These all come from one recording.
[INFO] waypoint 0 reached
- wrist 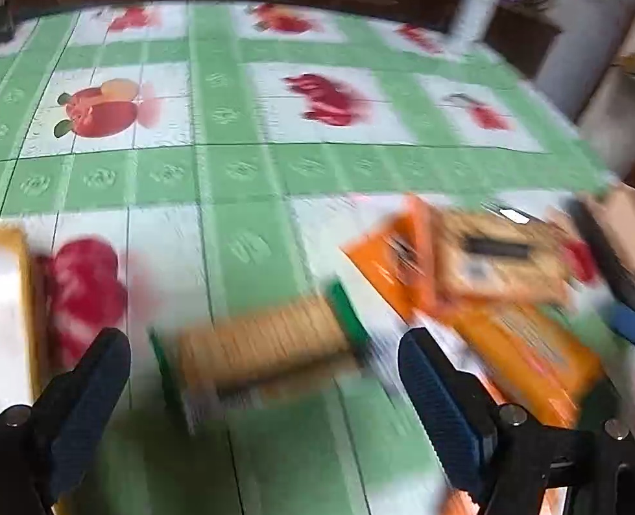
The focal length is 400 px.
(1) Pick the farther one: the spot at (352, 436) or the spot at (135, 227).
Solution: the spot at (135, 227)
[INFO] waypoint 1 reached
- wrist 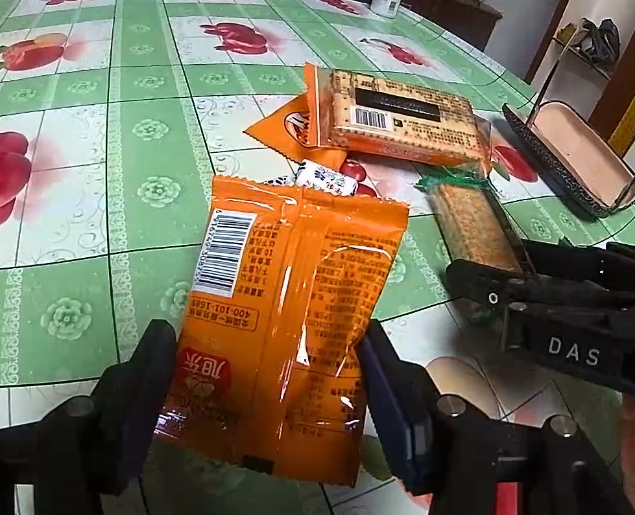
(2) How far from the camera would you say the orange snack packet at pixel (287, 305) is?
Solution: 11.4 cm
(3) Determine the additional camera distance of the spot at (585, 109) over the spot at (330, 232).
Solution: 97.7 cm
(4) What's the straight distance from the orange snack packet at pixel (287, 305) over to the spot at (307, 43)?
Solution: 36.2 cm
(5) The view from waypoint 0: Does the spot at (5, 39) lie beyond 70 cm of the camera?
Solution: nope
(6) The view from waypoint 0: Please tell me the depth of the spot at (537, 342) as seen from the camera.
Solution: 21.2 cm
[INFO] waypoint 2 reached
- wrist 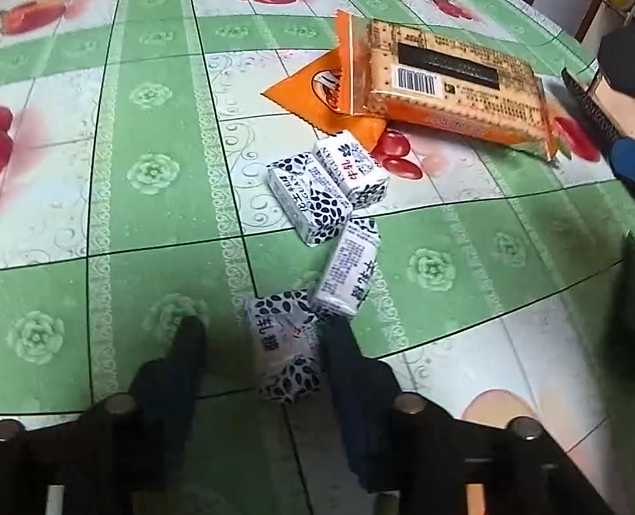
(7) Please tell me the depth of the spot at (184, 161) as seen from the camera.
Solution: 16.5 cm
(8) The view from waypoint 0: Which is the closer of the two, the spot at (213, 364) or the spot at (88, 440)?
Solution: the spot at (88, 440)
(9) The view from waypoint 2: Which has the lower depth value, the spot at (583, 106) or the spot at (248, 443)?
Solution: the spot at (248, 443)
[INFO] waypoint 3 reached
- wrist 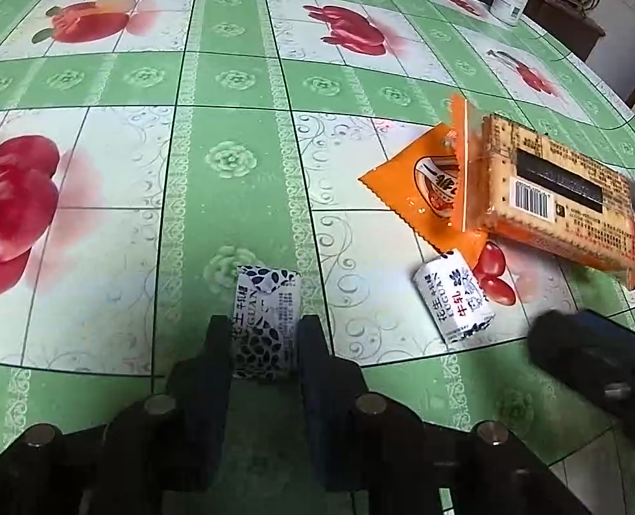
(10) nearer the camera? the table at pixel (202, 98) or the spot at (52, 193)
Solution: the spot at (52, 193)
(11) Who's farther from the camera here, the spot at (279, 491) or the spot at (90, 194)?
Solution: the spot at (90, 194)
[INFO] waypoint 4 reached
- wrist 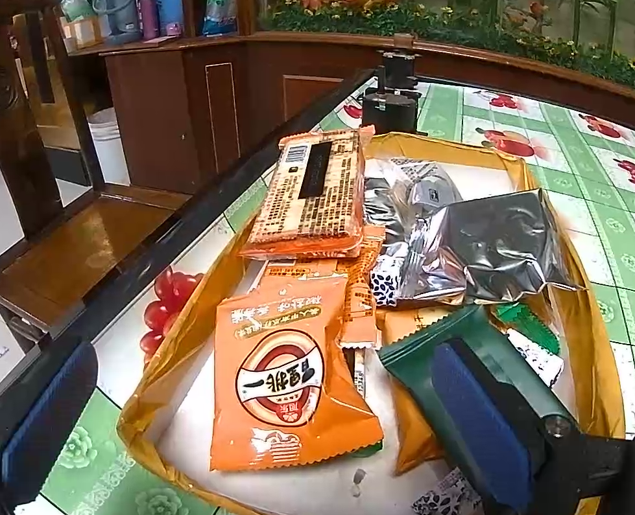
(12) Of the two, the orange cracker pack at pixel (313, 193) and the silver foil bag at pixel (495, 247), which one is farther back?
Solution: the orange cracker pack
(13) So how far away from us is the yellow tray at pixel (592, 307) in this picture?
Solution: 16.5 cm
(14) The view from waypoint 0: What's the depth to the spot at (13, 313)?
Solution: 17.3 cm
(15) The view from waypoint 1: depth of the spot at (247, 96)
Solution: 27.5 cm
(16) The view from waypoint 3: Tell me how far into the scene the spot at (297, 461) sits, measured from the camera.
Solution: 11.3 cm
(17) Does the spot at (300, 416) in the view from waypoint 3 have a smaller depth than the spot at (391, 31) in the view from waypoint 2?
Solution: yep
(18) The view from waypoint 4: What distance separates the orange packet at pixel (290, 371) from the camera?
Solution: 15.6 cm
